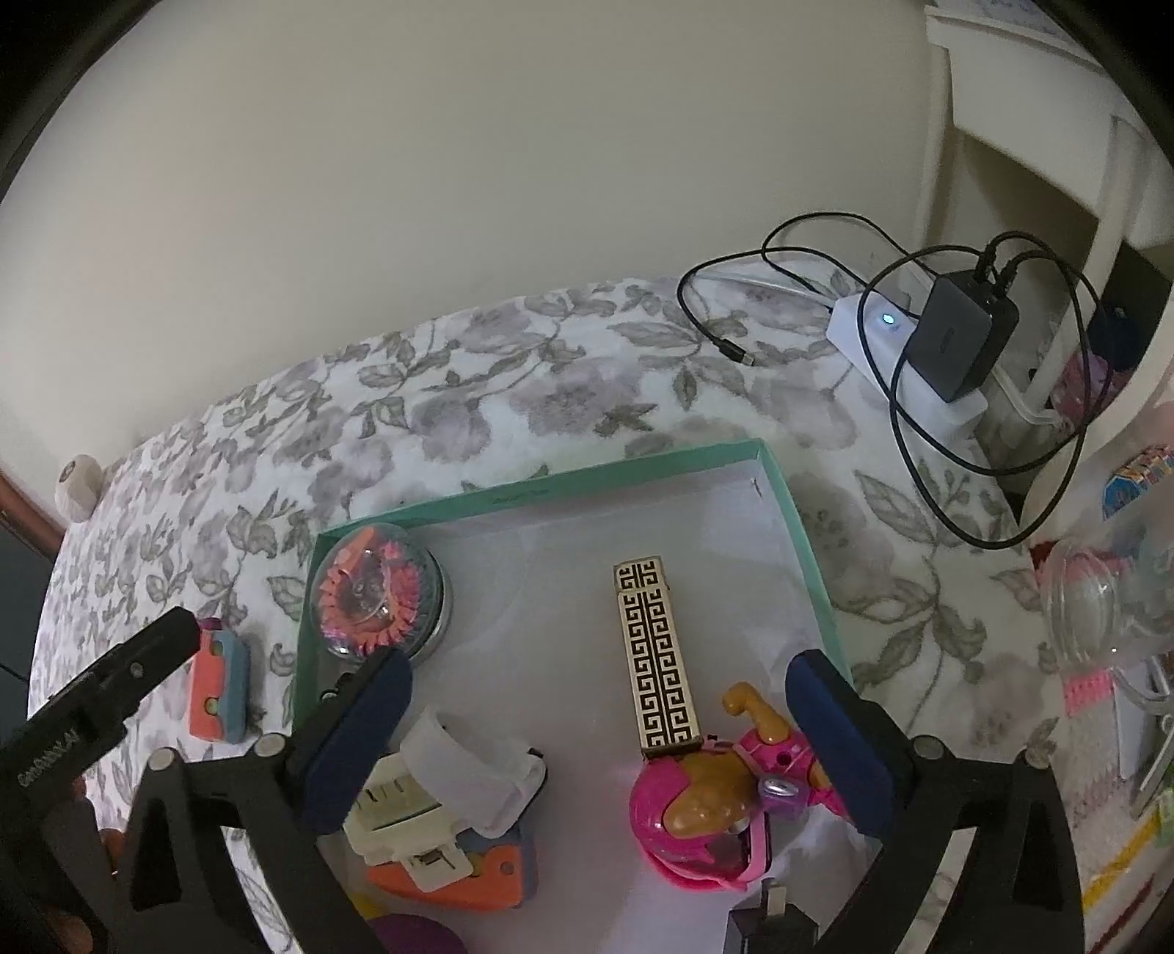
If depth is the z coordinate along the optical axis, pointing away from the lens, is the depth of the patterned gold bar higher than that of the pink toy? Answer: yes
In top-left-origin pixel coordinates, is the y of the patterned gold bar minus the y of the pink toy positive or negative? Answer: negative
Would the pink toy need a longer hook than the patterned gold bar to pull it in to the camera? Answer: no
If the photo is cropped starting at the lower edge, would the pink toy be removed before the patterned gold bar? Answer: yes
